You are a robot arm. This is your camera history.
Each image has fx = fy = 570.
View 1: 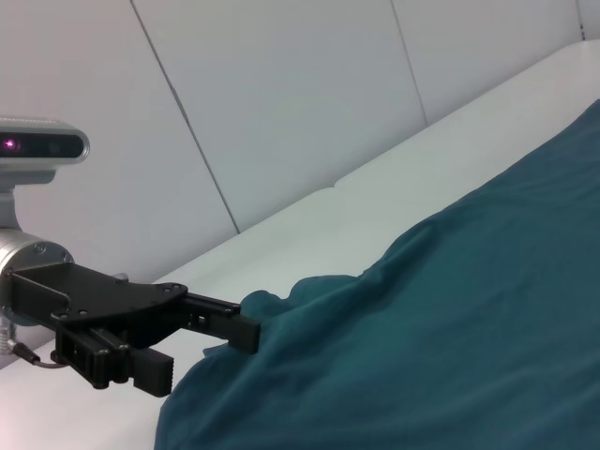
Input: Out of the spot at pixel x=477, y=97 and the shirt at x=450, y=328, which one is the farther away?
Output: The spot at pixel x=477, y=97, by depth.
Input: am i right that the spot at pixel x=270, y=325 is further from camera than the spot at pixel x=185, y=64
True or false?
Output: False
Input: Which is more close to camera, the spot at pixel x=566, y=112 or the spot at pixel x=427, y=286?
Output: It looks like the spot at pixel x=427, y=286 is nearer.
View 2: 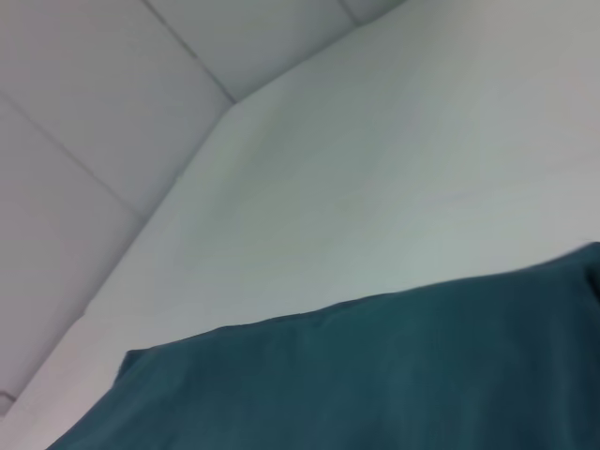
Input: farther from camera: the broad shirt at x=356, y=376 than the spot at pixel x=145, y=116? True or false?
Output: False
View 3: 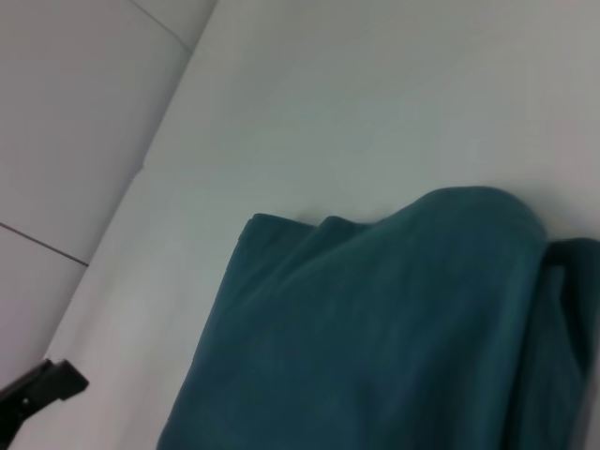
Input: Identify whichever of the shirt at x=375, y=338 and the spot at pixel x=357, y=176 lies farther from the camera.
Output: I'd go with the spot at pixel x=357, y=176.
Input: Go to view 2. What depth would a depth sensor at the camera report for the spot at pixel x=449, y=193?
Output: Around 480 mm.
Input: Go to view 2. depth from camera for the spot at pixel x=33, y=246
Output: It's roughly 938 mm from the lens.
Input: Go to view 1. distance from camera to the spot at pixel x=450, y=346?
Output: I'd say 424 mm.
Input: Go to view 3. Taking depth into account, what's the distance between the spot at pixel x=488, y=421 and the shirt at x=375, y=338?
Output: Around 87 mm.
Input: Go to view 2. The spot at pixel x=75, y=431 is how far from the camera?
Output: The depth is 594 mm.
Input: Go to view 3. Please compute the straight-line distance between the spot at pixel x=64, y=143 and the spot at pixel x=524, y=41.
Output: Just about 643 mm.
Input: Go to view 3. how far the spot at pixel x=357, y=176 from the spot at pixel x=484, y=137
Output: It comes to 105 mm.
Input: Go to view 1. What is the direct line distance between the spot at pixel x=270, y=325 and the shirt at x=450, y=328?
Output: Somewhere around 162 mm.
